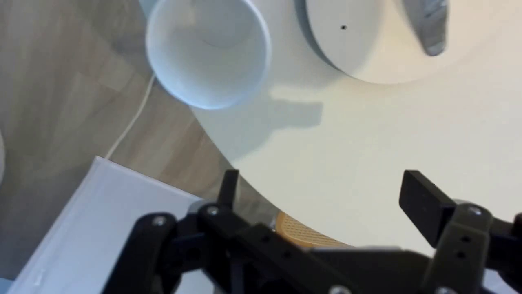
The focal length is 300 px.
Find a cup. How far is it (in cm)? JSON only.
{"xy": [209, 46], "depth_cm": 32.4}
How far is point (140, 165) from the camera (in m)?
1.34
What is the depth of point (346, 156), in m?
0.42
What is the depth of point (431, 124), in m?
0.39
